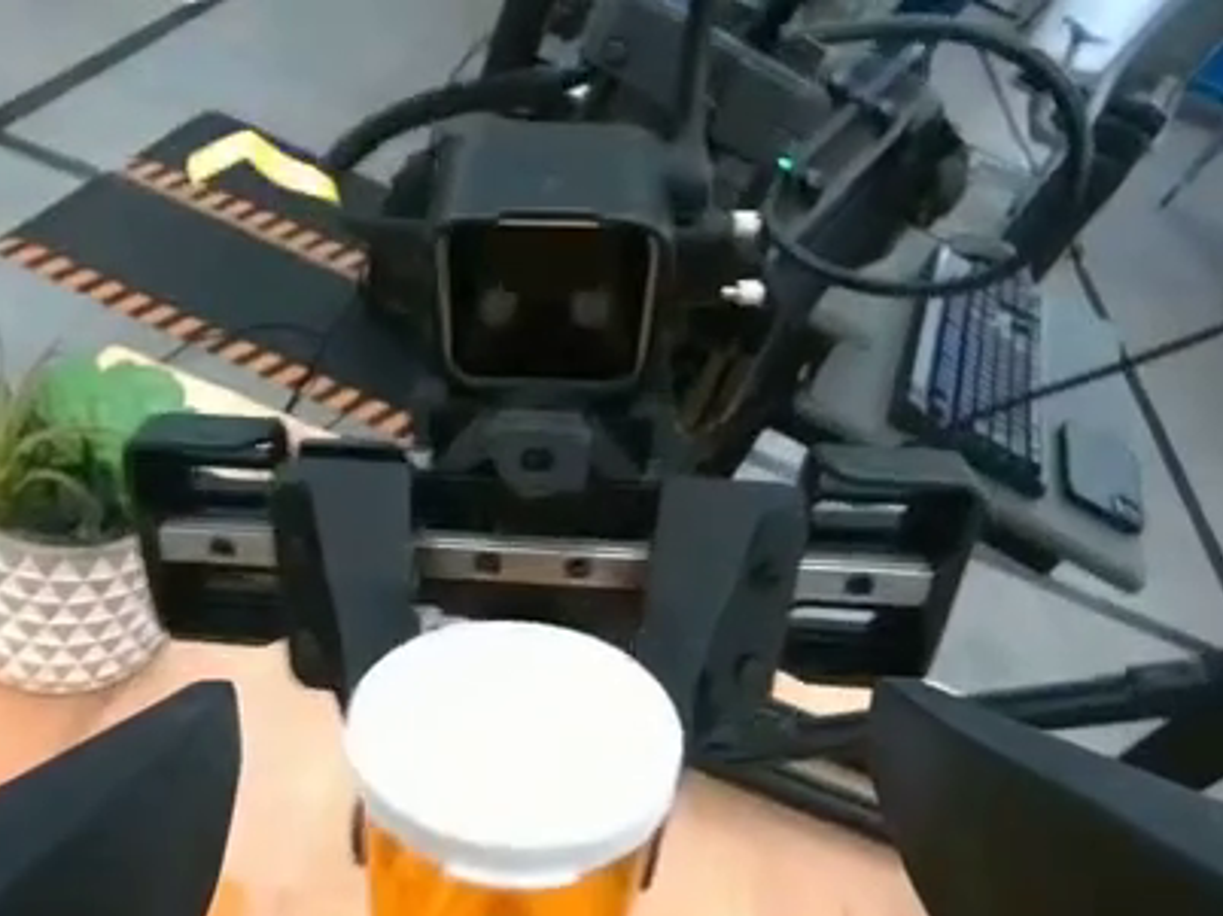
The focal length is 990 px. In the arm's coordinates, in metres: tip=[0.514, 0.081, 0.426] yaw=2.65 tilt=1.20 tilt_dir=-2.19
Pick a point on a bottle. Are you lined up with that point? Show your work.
Bottle: pixel (509, 838)
Where the gripper would land if it went straight down: (521, 792)
Error right in the image ≈ -0.001 m
Error up in the image ≈ -0.006 m
Image right, in the arm's axes = (cos(yaw), sin(yaw)) = (cos(2.65), sin(2.65)) = (-0.882, 0.472)
Image up, in the arm's axes = (-sin(yaw), cos(yaw)) = (-0.472, -0.882)
Move = error right * image right + error up * image up = -0.001 * (-0.882, 0.472) + (-0.006) * (-0.472, -0.882) = (0.004, 0.005) m
Goal = tip + move = (0.514, 0.081) + (0.004, 0.005) = (0.518, 0.086) m
Distance to move = sqrt(0.004^2 + 0.005^2) = 0.006 m
Lined up (within 0.02 m)? 0.006 < 0.02, so yes
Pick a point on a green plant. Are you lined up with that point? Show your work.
Green plant: pixel (50, 549)
Where the gripper would land if it went straight down: (521, 792)
Error right in the image ≈ -0.134 m
Error up in the image ≈ 0.281 m
Image right, in the arm's axes = (cos(yaw), sin(yaw)) = (cos(2.65), sin(2.65)) = (-0.882, 0.472)
Image up, in the arm's axes = (-sin(yaw), cos(yaw)) = (-0.472, -0.882)
Move = error right * image right + error up * image up = -0.134 * (-0.882, 0.472) + 0.281 * (-0.472, -0.882) = (-0.014, -0.311) m
Goal = tip + move = (0.514, 0.081) + (-0.014, -0.311) = (0.500, -0.230) m
Distance to move = sqrt((-0.014)^2 + (-0.311)^2) = 0.311 m
Lined up (within 0.02 m)? 0.311 >= 0.02, so no
